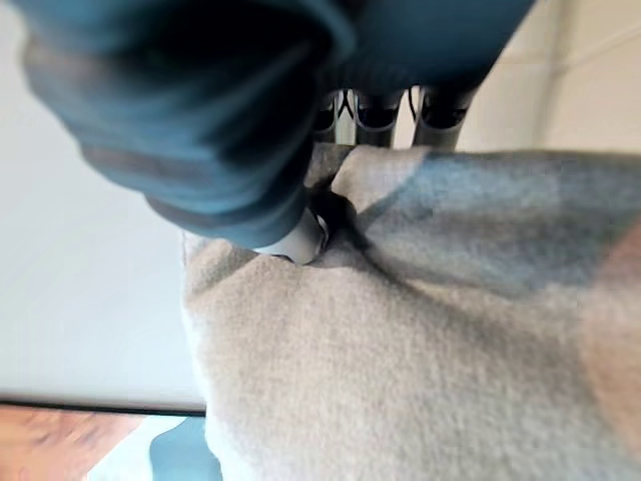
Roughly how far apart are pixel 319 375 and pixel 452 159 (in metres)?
0.074

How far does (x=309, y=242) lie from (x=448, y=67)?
57mm

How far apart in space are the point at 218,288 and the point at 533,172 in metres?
0.102

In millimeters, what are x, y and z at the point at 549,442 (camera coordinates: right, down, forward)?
(53, 41, 69)

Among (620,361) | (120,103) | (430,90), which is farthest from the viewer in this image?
(430,90)

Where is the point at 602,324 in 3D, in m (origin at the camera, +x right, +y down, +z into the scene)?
(0.067, 0.016, 0.071)

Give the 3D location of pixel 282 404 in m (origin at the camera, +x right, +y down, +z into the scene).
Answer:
(-0.007, 0.044, 0.094)

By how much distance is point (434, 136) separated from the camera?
0.121 m

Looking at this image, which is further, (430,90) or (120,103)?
(430,90)

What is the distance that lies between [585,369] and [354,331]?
0.176 feet

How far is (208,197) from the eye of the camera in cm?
6.2

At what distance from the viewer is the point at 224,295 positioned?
0.369ft

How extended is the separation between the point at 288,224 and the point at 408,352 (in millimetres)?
47

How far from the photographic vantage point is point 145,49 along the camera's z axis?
0.040m

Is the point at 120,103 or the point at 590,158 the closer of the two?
the point at 120,103

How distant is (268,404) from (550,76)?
63.1 centimetres

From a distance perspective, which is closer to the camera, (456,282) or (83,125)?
(83,125)

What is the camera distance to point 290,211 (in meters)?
0.078

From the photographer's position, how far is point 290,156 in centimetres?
6.6

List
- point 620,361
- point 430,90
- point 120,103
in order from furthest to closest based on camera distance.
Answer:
point 430,90 → point 620,361 → point 120,103

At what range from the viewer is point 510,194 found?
0.282ft

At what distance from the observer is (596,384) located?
6.9 centimetres

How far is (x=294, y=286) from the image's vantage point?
4.26 inches
